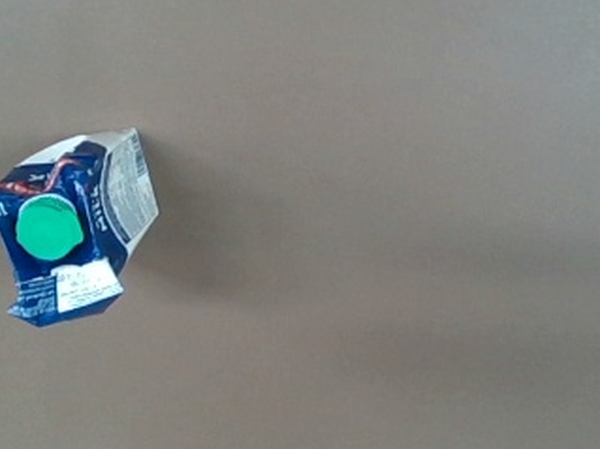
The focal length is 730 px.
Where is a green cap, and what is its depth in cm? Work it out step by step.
Position in the image: (47, 228)
Edge pixels: (37, 196), (58, 258)
Span in pixels = √((58 - 37)² + (258 - 196)²) = 65 px
Actual span ≈ 3.4 cm
Distance = focal length · actual span / span in pixels = 730 · 3.4 / 65 = 38.2 cm
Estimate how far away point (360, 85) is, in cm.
56.1
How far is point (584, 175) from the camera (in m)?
0.59
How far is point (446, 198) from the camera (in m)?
0.59
